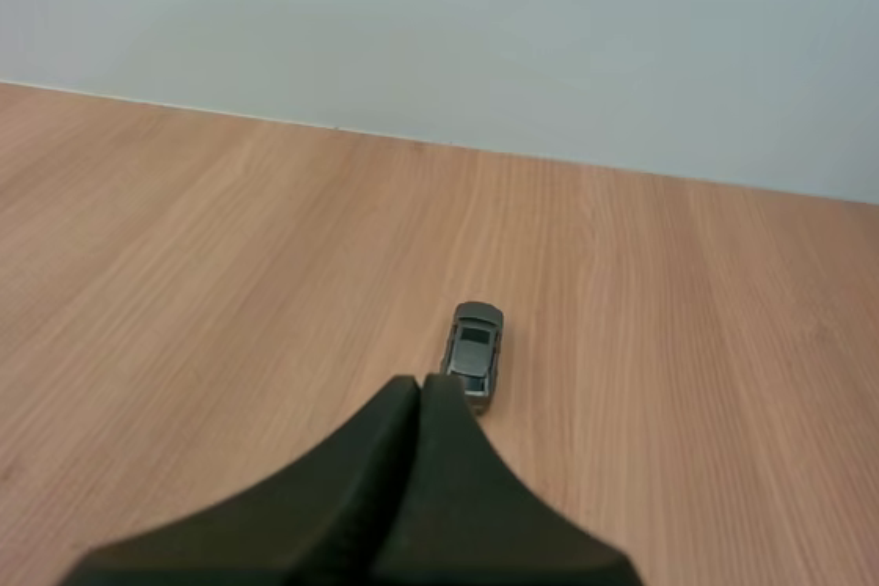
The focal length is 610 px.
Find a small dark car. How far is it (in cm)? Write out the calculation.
Pixel: (470, 360)
Edges: (445, 352), (497, 360)
Span in the image = sqrt((497 - 445)**2 + (360 - 352)**2) = 53 px
Actual span ~ 2.5 cm
Distance from the camera = focal length * actual span / span in the image = 610 * 2.5 / 53 = 28.8 cm
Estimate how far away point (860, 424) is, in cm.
29.7
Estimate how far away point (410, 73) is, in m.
0.46
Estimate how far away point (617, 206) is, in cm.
44.1
